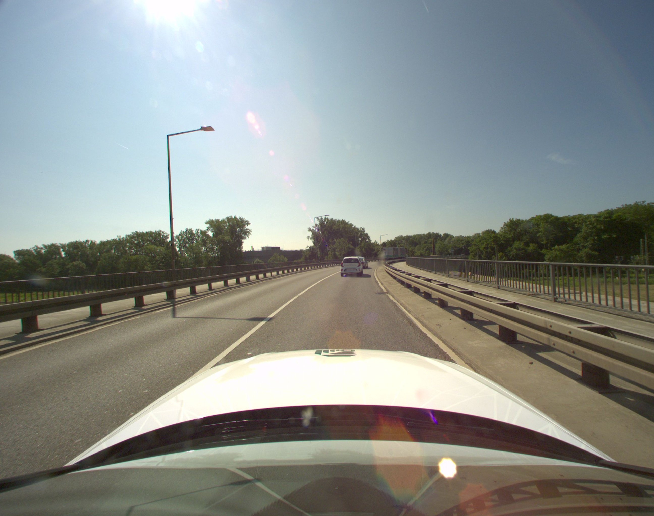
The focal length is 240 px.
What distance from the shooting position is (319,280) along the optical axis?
1620 cm

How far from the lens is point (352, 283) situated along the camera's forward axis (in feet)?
45.7

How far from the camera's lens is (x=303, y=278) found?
56.9 feet

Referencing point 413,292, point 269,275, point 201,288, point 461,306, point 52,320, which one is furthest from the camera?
point 269,275

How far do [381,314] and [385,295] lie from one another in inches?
118

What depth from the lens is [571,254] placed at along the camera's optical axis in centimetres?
7698

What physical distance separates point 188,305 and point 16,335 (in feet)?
11.8

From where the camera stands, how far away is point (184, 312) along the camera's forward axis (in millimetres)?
7256

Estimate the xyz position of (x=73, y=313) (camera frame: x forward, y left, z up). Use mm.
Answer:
(6922, 7300, -1599)

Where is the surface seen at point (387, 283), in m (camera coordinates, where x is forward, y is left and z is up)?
(12.58, -2.89, -1.38)

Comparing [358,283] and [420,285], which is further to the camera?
[358,283]

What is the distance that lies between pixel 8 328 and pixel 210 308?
406 centimetres

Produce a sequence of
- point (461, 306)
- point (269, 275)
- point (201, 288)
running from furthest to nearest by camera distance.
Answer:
point (269, 275) > point (201, 288) > point (461, 306)

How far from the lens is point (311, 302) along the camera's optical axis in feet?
27.2

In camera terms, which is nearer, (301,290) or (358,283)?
(301,290)

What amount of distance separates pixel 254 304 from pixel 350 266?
1068 cm

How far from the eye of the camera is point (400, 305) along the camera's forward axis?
726 centimetres

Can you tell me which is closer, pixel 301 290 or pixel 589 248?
pixel 301 290

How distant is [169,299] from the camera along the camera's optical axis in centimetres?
888

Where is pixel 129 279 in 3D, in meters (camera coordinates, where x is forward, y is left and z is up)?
(10.47, 8.65, -0.95)

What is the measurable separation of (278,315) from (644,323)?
281 inches

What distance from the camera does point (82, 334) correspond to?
5.18 meters

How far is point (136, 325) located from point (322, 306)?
4677 millimetres
